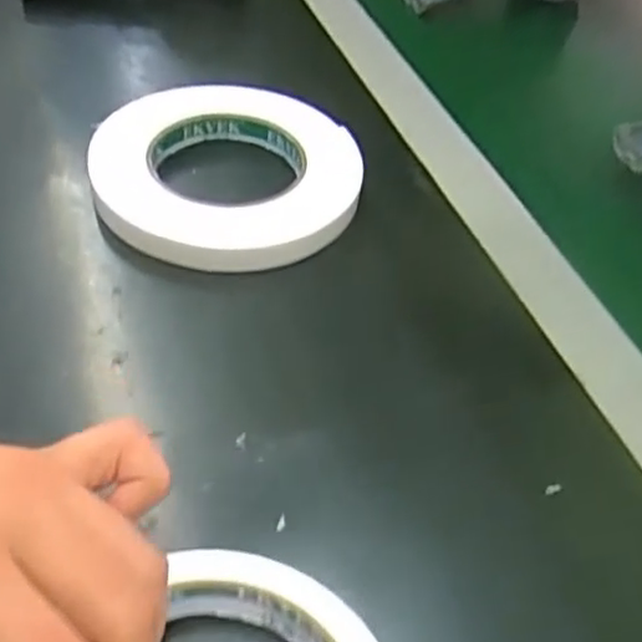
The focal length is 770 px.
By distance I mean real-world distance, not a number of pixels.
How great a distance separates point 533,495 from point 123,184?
23.3 centimetres

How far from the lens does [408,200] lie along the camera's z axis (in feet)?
1.291

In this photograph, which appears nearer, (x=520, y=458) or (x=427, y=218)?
(x=520, y=458)

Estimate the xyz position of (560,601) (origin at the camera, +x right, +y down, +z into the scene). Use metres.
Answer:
(0.083, 0.097, 0.264)

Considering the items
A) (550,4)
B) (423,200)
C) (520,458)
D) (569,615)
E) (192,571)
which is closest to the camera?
(192,571)

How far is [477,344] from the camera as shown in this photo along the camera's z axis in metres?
0.344

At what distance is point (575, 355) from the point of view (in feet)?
1.113

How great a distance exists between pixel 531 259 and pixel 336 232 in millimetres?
92

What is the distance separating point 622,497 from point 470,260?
0.131 metres

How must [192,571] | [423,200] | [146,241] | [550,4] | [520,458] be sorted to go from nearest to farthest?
[192,571] < [520,458] < [146,241] < [423,200] < [550,4]

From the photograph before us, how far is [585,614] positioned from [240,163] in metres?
0.283

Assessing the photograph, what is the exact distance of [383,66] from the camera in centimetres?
46.3

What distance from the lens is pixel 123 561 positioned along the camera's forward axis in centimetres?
19.9

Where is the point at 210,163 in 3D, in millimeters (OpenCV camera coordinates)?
(-61, -86, 422)

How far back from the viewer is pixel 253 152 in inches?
16.86

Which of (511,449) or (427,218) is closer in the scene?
(511,449)

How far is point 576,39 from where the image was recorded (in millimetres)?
653

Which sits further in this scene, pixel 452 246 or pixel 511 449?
pixel 452 246

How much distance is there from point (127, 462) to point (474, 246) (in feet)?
0.700

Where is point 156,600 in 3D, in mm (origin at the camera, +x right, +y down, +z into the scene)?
(-44, 75, 200)

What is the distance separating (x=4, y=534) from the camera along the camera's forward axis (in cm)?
17.4

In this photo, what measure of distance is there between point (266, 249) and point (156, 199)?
0.201 feet

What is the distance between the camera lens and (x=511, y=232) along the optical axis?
0.372 metres
